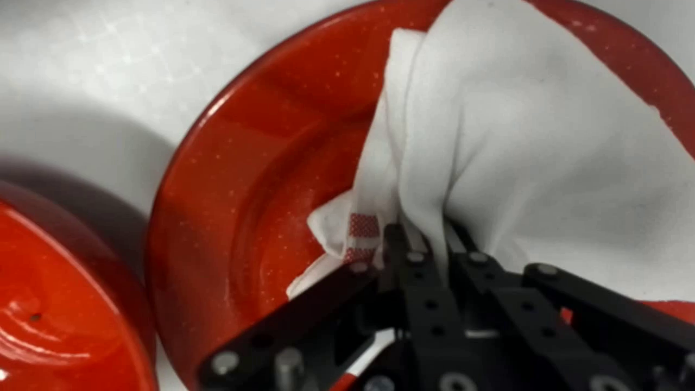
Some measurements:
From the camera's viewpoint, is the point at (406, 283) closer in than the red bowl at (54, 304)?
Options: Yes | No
Yes
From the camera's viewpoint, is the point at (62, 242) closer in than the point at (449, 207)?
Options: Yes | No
Yes
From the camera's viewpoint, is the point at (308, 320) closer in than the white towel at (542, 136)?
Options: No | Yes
Yes
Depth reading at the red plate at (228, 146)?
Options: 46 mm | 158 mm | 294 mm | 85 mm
158 mm
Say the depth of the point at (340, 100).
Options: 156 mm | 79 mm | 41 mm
156 mm
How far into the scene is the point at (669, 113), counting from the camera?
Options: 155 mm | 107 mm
155 mm
